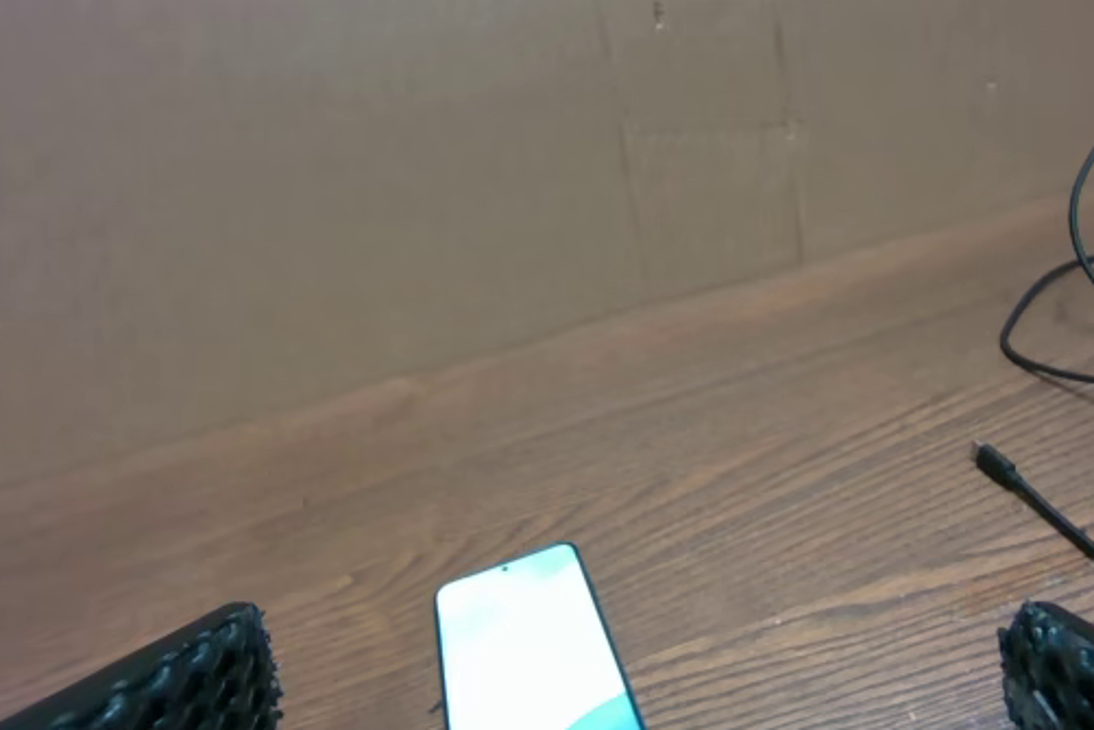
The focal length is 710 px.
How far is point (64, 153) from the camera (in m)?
0.495
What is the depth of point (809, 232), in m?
0.649
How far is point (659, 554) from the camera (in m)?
0.357
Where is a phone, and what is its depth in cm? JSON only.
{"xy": [545, 728], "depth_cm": 27.4}
